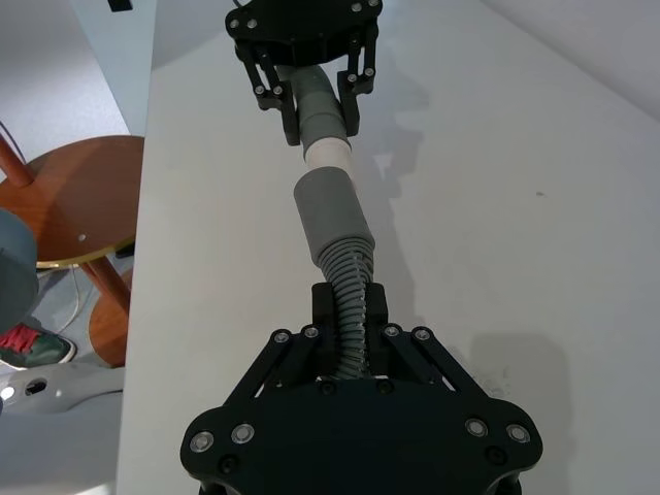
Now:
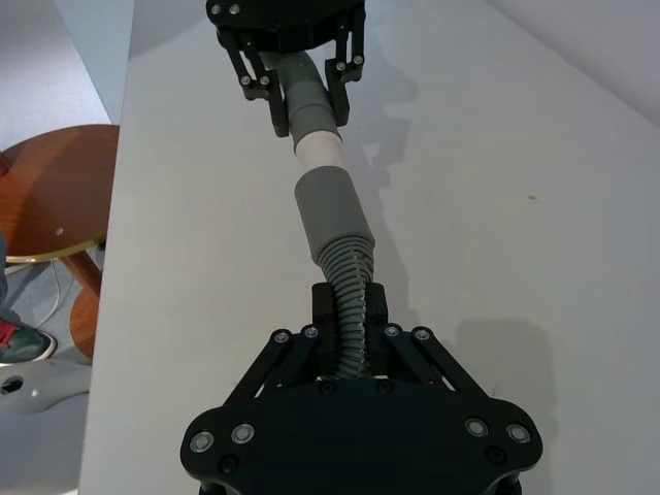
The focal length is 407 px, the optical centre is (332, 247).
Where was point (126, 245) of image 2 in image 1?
[152, 248]
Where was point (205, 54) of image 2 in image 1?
[224, 67]
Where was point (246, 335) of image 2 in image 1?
[267, 332]
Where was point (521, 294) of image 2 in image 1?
[529, 293]
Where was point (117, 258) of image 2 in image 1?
[144, 260]
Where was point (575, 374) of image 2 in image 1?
[583, 370]
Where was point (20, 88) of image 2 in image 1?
[42, 102]
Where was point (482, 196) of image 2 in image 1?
[491, 200]
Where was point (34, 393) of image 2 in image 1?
[58, 393]
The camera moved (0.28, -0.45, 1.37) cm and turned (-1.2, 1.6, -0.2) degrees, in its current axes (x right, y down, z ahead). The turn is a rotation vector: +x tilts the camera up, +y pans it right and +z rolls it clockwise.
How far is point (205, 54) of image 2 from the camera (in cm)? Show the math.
Same point in image 1: (224, 67)
Lens distortion: small
Without the rotation = (224, 67) rotated by (1.2, -1.6, 0.2) degrees = (211, 55)
Shift in x = 211 - 205 = 6 px, too small to triangulate
Depth ≈ 43.6 cm
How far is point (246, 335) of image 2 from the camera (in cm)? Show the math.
Same point in image 1: (267, 332)
Lens distortion: small
Without the rotation = (267, 332) rotated by (1.2, -1.6, 0.2) degrees = (255, 323)
Shift in y = 323 - 335 = -12 px
Pixels from centre = 323 - 247 = 76 px
Depth = (focal length · move down - pixels from centre · move ahead) / shift = (407 · (-0.45) - 76 · 1.37) / (-12) = (-183.15 - 104.12) / (-12) = -287.27 / (-12) = 23.9 cm
